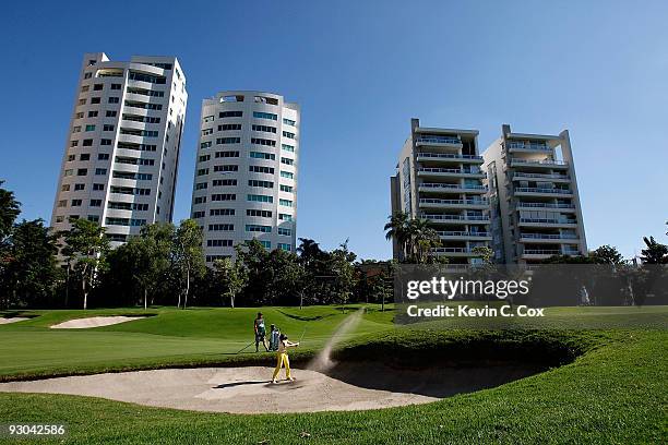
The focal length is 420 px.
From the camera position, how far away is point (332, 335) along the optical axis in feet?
99.0

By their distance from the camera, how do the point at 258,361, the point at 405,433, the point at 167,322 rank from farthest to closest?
the point at 167,322
the point at 258,361
the point at 405,433

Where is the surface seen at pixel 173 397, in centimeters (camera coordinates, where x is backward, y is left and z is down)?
(-1341, 514, 559)

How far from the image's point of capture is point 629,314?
21.0 meters

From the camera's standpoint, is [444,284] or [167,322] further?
[444,284]

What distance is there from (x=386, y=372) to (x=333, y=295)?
56.7m

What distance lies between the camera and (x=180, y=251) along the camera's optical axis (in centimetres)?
6831

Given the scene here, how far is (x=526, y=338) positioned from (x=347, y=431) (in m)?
11.1

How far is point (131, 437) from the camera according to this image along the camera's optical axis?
7445 mm

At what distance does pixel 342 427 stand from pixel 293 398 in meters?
6.54

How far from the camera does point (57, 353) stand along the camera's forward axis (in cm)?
1978

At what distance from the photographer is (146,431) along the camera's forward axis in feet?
25.8

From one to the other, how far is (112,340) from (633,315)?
2930 centimetres

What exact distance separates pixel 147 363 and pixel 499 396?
1298 cm

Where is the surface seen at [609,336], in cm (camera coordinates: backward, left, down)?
(-1407, -923, 382)

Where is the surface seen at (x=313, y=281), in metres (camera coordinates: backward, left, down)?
(-71.12, 3.42, 10.07)

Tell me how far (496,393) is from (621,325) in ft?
32.8

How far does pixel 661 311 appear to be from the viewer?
74.3 feet

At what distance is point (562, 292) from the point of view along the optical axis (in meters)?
54.3

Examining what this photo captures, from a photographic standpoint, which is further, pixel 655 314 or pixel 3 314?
pixel 3 314

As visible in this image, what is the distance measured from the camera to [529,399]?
8109mm

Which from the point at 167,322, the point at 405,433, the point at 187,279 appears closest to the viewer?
the point at 405,433

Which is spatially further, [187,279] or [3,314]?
[187,279]
